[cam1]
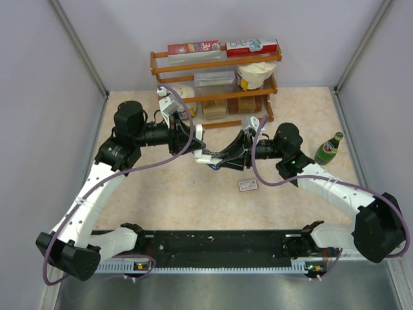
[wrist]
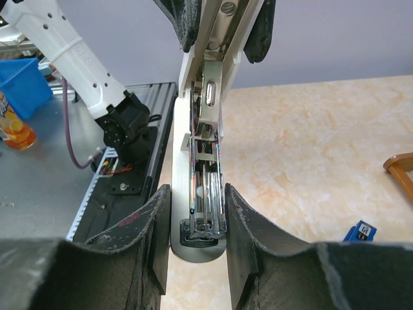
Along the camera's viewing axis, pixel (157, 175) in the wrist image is twenty-one inches out.
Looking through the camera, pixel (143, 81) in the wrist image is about thirty-one inches away.
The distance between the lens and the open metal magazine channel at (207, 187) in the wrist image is five inches.
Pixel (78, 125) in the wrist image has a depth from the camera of twenty-seven inches.
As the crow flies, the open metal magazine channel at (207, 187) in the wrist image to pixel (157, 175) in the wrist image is sixteen inches.
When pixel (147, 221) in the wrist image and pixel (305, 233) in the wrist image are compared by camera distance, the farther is pixel (305, 233) in the wrist image.
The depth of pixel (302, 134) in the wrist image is twenty-two inches.
